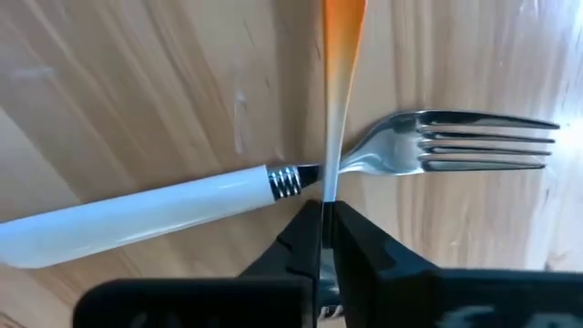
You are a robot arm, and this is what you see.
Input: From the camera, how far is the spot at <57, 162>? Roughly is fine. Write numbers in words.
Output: three inches
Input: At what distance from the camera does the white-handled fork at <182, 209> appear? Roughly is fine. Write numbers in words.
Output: four inches
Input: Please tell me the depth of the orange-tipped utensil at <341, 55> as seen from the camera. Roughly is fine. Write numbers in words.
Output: three inches
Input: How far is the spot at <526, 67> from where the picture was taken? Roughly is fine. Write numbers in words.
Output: four inches
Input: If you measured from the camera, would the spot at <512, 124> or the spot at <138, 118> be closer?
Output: the spot at <138, 118>
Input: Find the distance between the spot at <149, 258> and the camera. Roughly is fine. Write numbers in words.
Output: four inches
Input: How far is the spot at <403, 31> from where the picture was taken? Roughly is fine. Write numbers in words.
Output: three inches
